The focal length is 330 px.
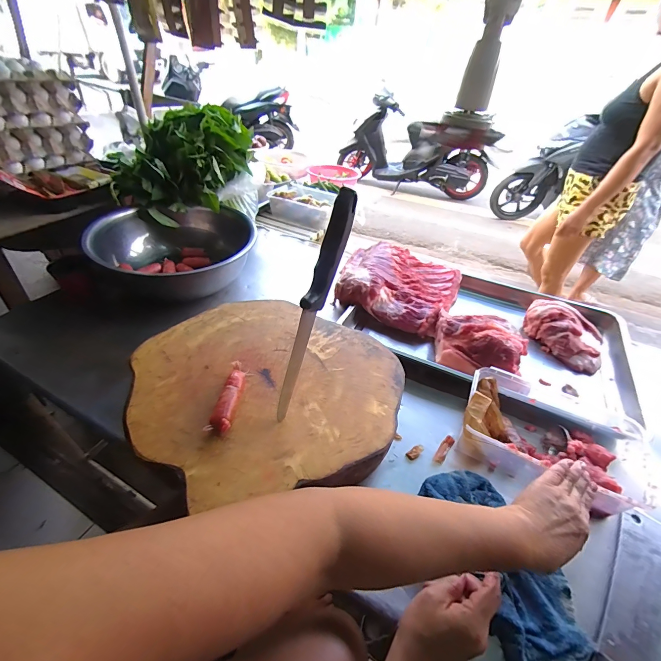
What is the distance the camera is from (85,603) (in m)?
0.14

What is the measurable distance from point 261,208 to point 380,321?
695mm

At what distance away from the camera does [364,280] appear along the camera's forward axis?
2.560ft

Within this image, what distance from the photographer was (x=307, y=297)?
37.3cm

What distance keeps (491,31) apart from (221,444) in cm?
67.9

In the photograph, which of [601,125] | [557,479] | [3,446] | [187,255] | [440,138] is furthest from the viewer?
[601,125]

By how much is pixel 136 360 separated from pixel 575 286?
2.46 m

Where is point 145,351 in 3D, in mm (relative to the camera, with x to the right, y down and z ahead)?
(-308, 34, 555)

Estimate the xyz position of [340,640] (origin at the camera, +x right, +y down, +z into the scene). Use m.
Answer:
(0.012, 0.381, 0.411)

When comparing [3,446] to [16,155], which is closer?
[16,155]

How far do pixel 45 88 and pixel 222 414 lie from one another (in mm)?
916

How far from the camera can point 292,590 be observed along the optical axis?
0.777ft

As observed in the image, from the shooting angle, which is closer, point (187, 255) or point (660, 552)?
point (660, 552)

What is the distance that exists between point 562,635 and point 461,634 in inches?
5.85

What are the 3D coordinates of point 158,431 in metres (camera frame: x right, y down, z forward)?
(-0.233, 0.137, 0.454)

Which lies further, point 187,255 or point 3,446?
point 3,446

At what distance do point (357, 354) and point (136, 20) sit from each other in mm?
817

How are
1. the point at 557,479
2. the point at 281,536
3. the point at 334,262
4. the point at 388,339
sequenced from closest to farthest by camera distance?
the point at 281,536, the point at 334,262, the point at 557,479, the point at 388,339

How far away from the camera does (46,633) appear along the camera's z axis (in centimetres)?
12.9

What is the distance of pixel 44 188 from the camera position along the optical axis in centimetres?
75.6

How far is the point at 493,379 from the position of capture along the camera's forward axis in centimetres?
59.2

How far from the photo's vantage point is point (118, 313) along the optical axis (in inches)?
30.70

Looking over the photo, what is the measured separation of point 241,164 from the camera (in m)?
0.94
